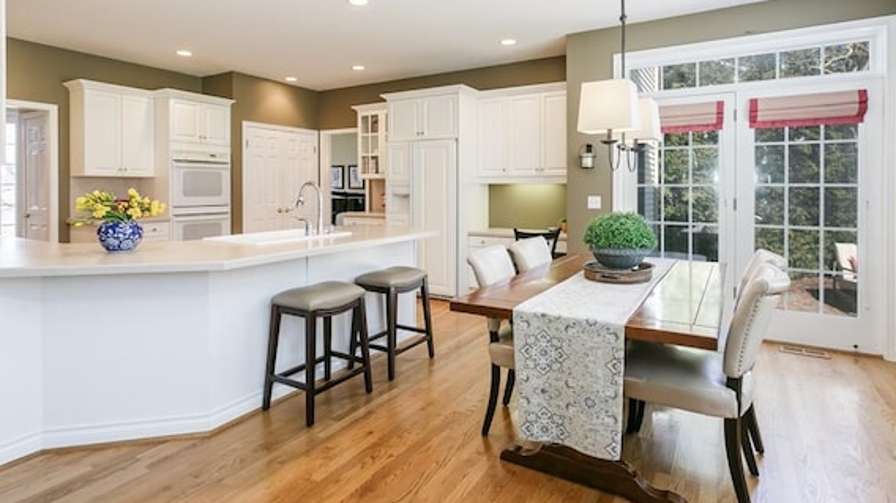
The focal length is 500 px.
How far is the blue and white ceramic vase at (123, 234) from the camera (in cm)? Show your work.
Opposite edges: (96, 234), (143, 234)
True size ≈ 24.0 cm
Apparent size = 143 - 96 = 47 px
Distance = focal length * true size / apparent size = 500 * 24.0 / 47 = 255.3 cm
